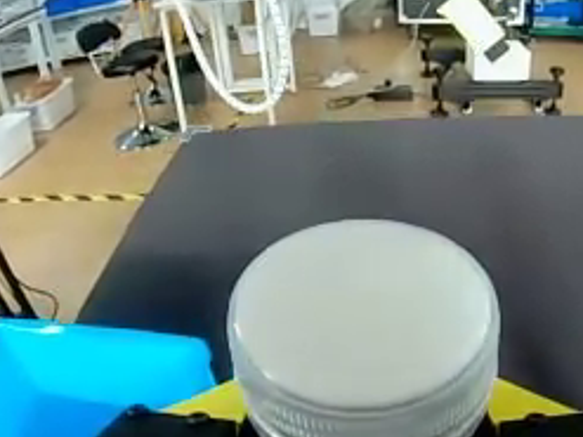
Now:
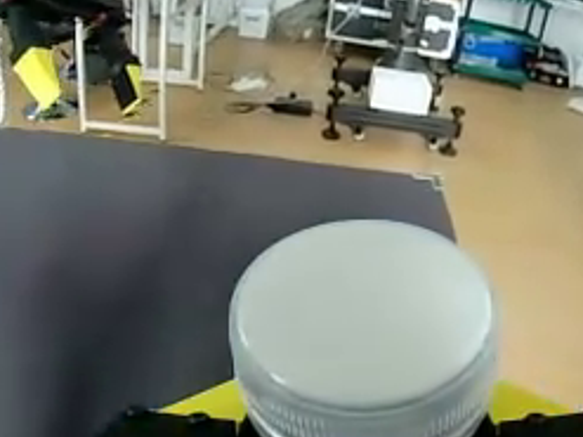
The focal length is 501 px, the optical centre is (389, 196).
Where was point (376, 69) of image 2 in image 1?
[471, 44]
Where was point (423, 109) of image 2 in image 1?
[524, 75]
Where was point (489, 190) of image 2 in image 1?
out of view
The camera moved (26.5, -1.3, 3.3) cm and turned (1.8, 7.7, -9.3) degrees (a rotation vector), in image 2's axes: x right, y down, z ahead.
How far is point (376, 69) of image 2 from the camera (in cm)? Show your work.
In image 1: (471, 44)
Lens distortion: too large to triangulate
Depth by eye: about 242.8 cm
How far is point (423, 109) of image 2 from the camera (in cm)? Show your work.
In image 1: (524, 75)
Lens distortion: too large to triangulate
Depth by eye: about 247.7 cm
